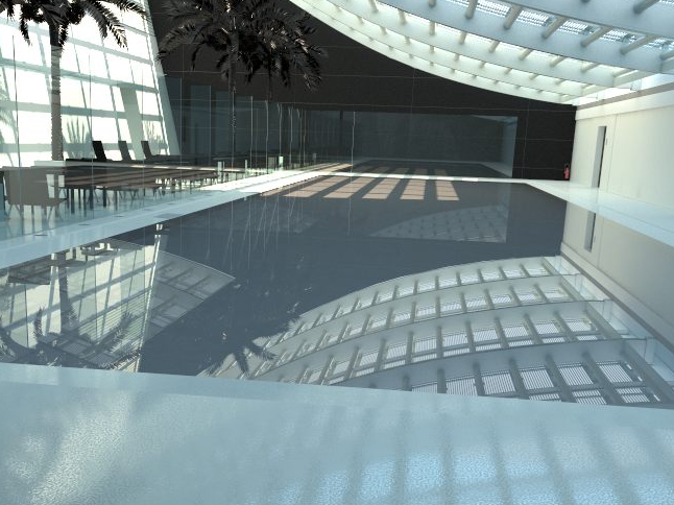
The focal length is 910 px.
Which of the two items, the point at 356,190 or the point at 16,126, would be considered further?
the point at 356,190

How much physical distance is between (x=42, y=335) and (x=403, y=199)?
61.6ft

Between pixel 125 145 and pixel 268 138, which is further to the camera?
pixel 268 138

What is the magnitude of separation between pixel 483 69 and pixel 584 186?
621 cm

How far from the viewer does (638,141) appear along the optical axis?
96.0ft

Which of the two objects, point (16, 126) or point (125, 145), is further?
point (125, 145)

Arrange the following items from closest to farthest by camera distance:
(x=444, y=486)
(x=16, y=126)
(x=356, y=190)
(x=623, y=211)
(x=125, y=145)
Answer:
(x=444, y=486)
(x=16, y=126)
(x=125, y=145)
(x=623, y=211)
(x=356, y=190)

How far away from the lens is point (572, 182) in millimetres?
41236

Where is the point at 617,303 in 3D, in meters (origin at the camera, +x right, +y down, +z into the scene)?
(2.85, 0.53, 9.44)

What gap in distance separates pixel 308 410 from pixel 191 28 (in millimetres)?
27049

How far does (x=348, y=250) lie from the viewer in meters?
13.0

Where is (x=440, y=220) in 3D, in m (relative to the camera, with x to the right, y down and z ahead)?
(2.08, -0.61, 18.75)

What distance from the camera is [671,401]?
5.74 meters

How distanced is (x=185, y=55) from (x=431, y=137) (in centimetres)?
1195

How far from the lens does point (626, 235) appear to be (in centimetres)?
1710

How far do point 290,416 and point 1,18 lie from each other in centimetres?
2555

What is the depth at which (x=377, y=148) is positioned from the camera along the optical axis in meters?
41.7

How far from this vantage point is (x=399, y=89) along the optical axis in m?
42.6

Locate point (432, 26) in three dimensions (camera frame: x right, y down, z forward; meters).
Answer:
(2.73, -6.43, 27.86)

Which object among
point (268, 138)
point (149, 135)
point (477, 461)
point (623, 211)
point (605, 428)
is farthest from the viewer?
point (268, 138)

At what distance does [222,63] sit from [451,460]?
37755 millimetres

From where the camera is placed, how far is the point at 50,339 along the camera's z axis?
6677 mm

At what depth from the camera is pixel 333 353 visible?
262 inches
